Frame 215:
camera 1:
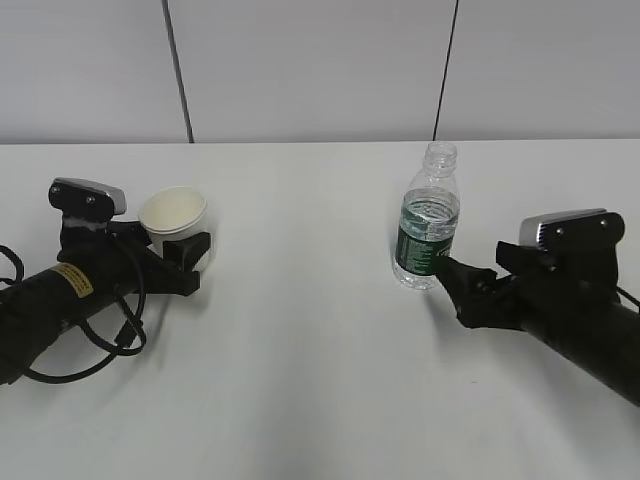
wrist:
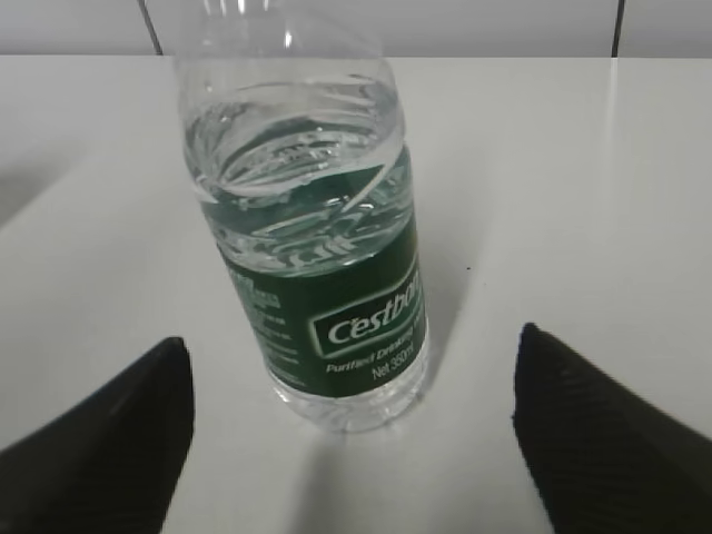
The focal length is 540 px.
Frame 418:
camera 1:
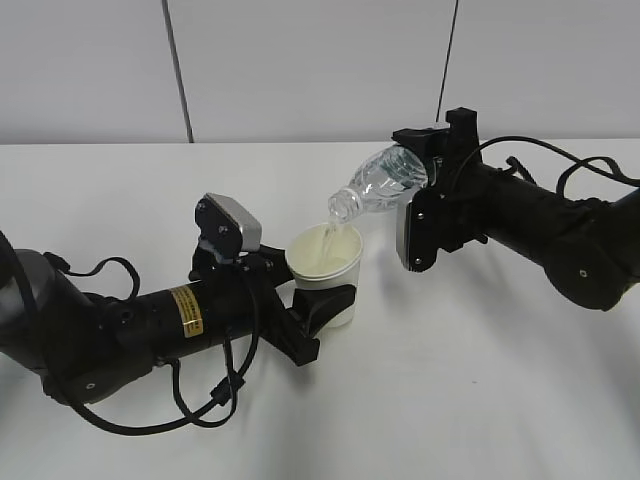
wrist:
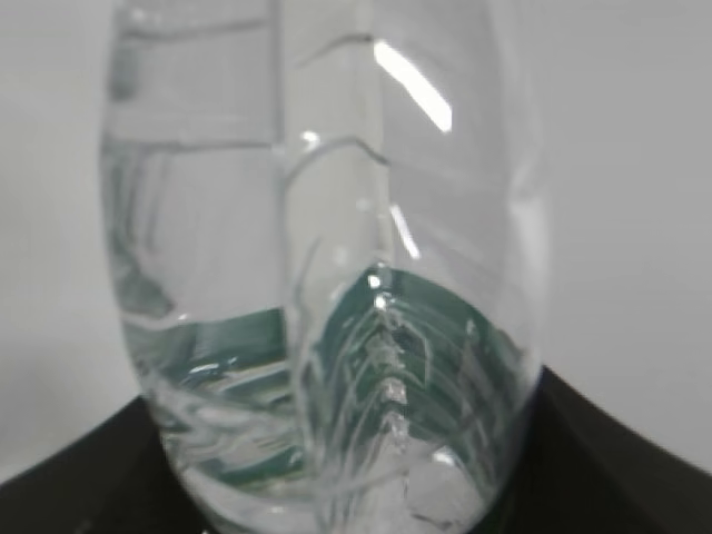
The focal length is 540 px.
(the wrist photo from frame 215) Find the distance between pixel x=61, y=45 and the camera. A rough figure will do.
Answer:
About 58 centimetres.
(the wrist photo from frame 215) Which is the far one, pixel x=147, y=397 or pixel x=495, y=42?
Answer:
Pixel x=495, y=42 is deeper.
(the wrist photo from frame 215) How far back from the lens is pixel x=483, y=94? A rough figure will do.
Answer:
That's 36 centimetres.
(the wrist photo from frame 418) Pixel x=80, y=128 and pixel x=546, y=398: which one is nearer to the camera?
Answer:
The nearer one is pixel x=546, y=398.
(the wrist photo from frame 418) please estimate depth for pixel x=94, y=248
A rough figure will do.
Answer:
Roughly 23 centimetres.
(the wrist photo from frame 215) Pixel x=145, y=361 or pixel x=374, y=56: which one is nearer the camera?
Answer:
Pixel x=145, y=361 is closer to the camera.
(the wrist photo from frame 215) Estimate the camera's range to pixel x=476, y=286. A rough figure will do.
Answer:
Pixel x=476, y=286 sits about 23 centimetres away.
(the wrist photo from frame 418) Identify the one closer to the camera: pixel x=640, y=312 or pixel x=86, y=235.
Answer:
Pixel x=86, y=235 is closer to the camera.
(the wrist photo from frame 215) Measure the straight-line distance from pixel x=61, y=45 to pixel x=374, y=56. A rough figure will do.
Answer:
Roughly 35 centimetres in a straight line.
